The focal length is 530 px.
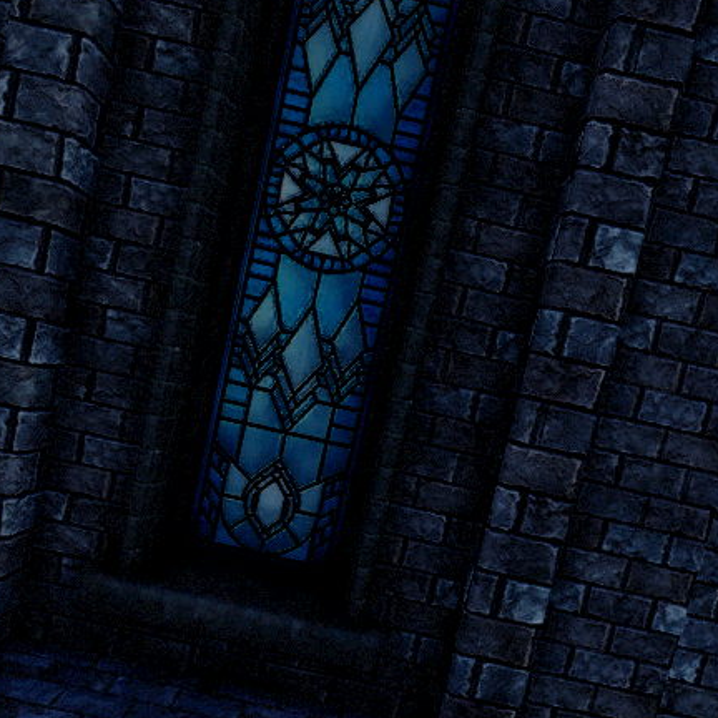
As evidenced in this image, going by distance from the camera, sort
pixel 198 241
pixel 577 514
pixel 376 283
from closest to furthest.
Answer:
pixel 577 514 < pixel 198 241 < pixel 376 283

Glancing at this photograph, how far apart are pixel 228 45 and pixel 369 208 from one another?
1.10m

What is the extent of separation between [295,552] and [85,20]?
10.2 ft

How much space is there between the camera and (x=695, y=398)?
282 cm

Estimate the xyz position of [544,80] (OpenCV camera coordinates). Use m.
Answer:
(1.04, -1.52, 3.15)

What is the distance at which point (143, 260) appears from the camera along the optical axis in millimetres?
3199

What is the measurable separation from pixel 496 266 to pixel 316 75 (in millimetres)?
1588

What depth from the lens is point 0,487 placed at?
9.50 feet

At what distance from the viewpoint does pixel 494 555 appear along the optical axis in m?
2.76

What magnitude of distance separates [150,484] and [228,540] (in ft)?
2.11

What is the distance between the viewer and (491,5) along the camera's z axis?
3055mm

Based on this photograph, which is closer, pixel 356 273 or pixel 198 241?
pixel 198 241

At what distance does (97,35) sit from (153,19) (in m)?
0.37

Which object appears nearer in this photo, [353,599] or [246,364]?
[353,599]

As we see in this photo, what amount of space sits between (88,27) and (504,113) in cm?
221

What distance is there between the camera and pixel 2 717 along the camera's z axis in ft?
8.05

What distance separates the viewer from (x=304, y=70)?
11.3ft

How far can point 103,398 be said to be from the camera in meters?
3.17

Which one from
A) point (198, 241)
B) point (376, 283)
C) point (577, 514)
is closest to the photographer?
point (577, 514)

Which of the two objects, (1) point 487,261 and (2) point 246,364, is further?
(2) point 246,364

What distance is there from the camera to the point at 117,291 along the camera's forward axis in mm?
3196

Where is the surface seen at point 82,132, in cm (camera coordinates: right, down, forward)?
(-145, -116, 303)

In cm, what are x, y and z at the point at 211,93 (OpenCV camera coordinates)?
(-78, -139, 310)
